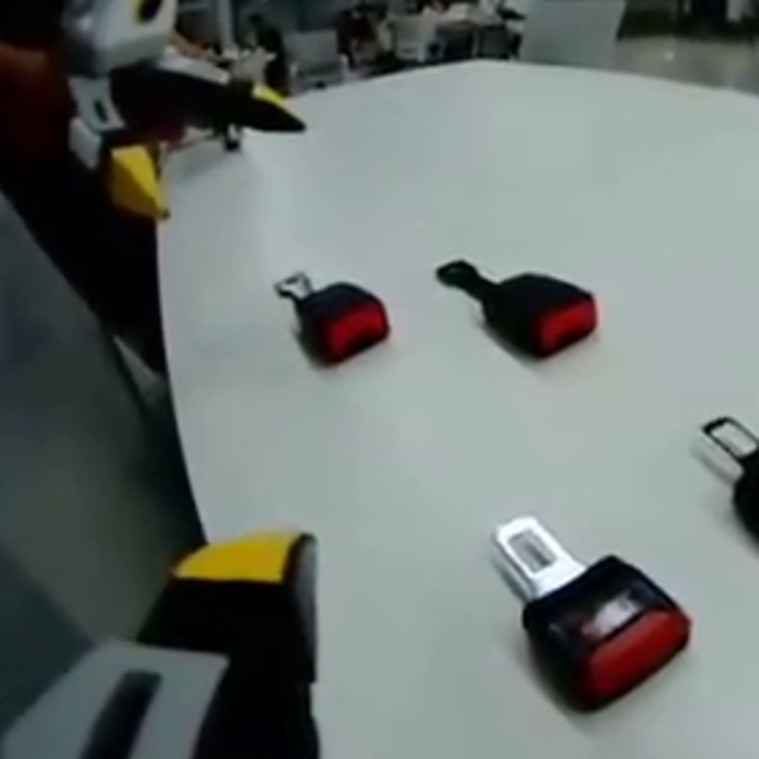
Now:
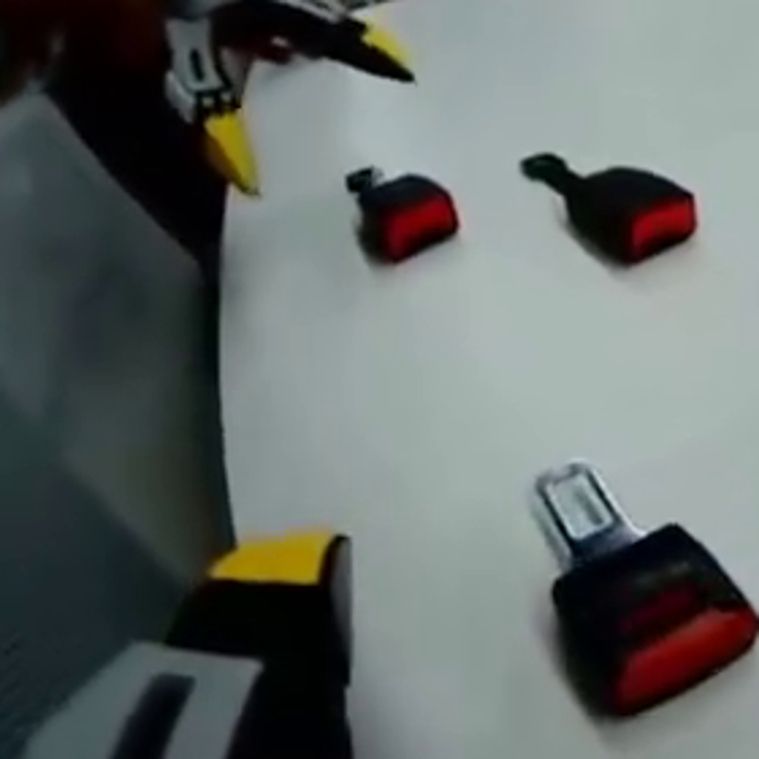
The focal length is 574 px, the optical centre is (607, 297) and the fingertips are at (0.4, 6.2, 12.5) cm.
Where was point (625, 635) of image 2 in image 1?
[587, 642]
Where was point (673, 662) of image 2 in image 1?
[628, 660]
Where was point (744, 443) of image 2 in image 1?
[650, 492]
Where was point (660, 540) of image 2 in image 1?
[602, 569]
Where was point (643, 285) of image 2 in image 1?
[554, 374]
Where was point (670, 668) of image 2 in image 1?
[626, 665]
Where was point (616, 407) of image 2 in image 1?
[546, 474]
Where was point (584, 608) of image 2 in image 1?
[552, 623]
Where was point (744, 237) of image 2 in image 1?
[638, 325]
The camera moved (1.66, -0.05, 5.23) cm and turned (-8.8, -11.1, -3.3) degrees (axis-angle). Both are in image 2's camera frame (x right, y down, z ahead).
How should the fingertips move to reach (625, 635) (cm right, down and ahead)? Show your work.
Same point in image 1: (587, 642)
Lens distortion: too large to triangulate
Depth ≈ 13.4 cm
Right of the camera ≈ 0.5 cm
Down from the camera ≈ 9.0 cm
From the fingertips = (right, down, depth) - fingertips = (0.5, 9.0, 13.4) - (0.4, 6.2, 12.5) = (0.1, 2.8, 0.9) cm
Is that point where the fingertips would close? no
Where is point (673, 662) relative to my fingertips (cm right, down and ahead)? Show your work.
Same point in image 1: (628, 660)
Lens distortion: large, but it has little effect on this depth
With the camera's turn undone = (628, 660) rotated by (8.8, 11.1, 3.3) degrees = (718, 556)
Disparity in y = 556 - 662 = -106 px
Pixels from centre = 556 - 297 = 259 px
Depth = (focal length * move down - pixels from centre * move ahead) / disparity = (574 * (-0.05) - 259 * 5.23) / (-106) = (-28.7 - 1354.57) / (-106) = -1383.27 / (-106) = 13.0 cm
Right of the camera ≈ 1.8 cm
Down from the camera ≈ 9.8 cm
From the fingertips = (right, down, depth) - fingertips = (1.8, 9.8, 13.0) - (0.4, 6.2, 12.5) = (1.4, 3.6, 0.5) cm
Is that point where the fingertips would close? no
